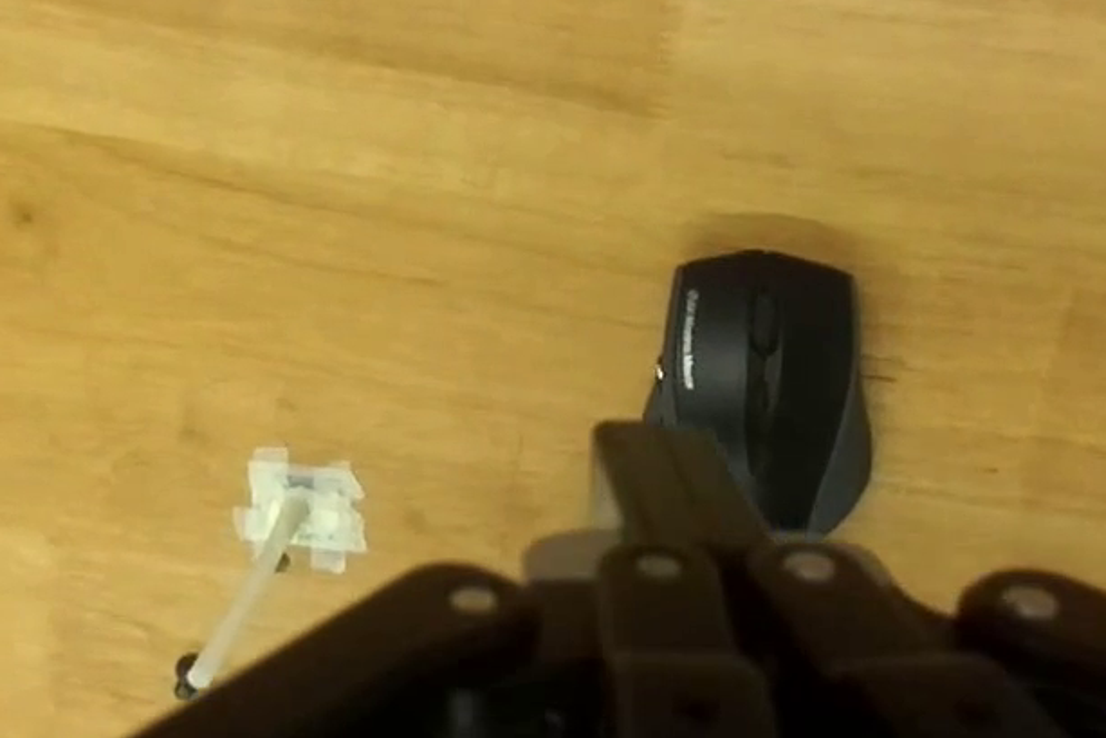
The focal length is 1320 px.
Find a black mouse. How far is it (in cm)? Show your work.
Pixel: (756, 361)
Edge pixels: (659, 364), (866, 411)
Apparent size = sqrt((866 - 659)**2 + (411 - 364)**2) = 212 px
Real size ~ 6.6 cm
Distance from the camera = focal length * real size / apparent size = 1320 * 6.6 / 212 = 41.1 cm
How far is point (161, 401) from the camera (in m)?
0.48
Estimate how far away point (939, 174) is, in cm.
40.0
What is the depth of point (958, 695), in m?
0.10
